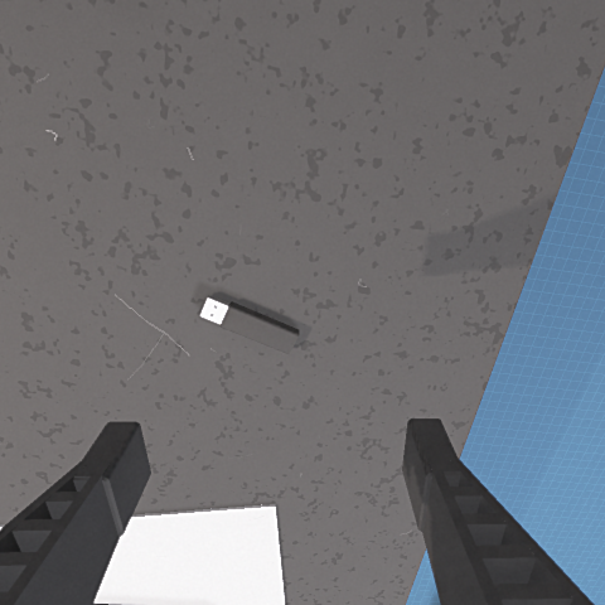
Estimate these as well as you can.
Given the USB stick and point <308, 590>, the closer one to the gripper is the USB stick.
The estimated depth of point <170, 44> from the camera is 0.173 m.
Centering the tool tip on point <101, 243> calls for a sideways translation of 0.097 m left.
To face point <170, 44> head-on, the hand should translate 0.050 m left and 0.117 m up.
In the camera picture, the vertical way to aim at point <101, 243> is up.
Along the tool axis, point <101, 243> sits beyond the tool tip by 0.112 m.
